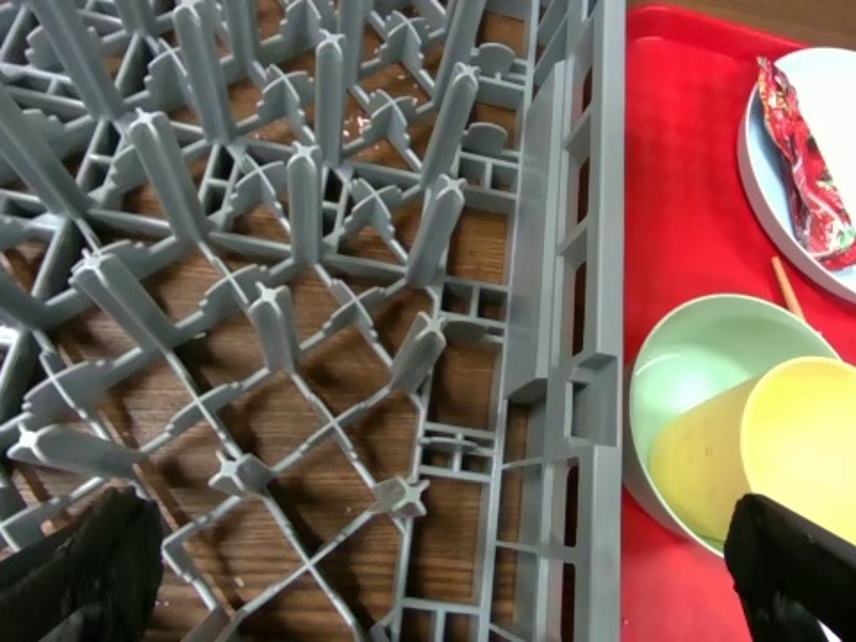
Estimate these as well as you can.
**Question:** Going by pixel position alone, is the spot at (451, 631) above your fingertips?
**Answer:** No

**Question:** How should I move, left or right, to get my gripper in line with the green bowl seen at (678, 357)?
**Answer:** Right

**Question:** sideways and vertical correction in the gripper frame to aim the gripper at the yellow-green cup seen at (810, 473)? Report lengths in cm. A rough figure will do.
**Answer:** Right: 15 cm; down: 8 cm

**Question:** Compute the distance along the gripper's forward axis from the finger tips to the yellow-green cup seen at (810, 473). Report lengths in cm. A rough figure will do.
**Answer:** Approx. 11 cm

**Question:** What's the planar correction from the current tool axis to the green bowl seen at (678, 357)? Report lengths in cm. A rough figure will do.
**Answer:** Right: 12 cm; down: 8 cm

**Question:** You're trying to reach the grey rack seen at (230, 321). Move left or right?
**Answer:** Left

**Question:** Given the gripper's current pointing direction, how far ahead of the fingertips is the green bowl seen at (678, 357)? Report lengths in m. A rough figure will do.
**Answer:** Approx. 0.19 m

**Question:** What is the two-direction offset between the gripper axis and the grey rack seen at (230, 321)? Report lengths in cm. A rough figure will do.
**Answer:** Left: 10 cm; down: 4 cm

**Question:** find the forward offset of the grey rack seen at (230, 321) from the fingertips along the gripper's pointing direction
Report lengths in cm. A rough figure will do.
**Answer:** Approx. 17 cm

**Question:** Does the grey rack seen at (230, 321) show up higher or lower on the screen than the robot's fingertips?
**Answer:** Higher

